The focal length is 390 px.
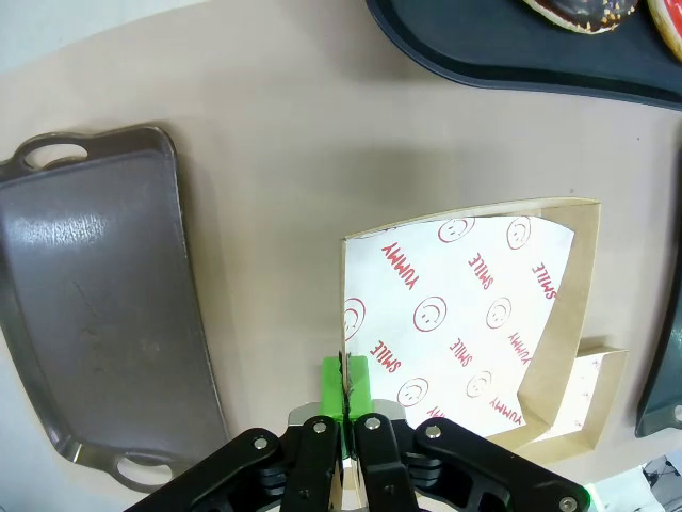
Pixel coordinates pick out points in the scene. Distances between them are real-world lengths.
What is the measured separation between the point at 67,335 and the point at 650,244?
0.632m

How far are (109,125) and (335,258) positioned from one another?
9.37 inches

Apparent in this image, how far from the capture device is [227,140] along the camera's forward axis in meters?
0.293

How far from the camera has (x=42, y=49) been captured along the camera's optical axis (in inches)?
10.41

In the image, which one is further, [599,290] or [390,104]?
[599,290]

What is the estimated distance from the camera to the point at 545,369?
0.181m

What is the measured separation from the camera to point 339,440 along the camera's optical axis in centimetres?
9.8

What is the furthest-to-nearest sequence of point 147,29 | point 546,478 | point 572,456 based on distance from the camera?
point 572,456 → point 147,29 → point 546,478

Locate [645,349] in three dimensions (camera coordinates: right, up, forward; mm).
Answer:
(356, -102, 341)

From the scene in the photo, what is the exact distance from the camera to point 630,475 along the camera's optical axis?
53.8 cm

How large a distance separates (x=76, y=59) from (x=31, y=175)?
0.126 m

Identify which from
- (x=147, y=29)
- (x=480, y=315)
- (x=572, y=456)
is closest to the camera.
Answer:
(x=480, y=315)

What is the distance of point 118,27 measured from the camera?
0.862 ft

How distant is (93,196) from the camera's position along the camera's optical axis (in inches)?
11.99

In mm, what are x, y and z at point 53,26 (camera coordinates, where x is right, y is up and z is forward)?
(-291, 239, 258)

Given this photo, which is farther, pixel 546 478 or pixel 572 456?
pixel 572 456

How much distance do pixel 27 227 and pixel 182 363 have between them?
0.228m

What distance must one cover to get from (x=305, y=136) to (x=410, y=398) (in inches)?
8.32

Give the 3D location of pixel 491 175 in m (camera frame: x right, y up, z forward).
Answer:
(0.125, 0.071, 0.295)

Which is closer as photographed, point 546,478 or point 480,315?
point 546,478

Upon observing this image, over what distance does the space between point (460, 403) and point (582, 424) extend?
1.066 ft

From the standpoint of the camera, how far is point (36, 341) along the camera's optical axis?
354mm

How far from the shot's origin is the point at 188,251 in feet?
1.029
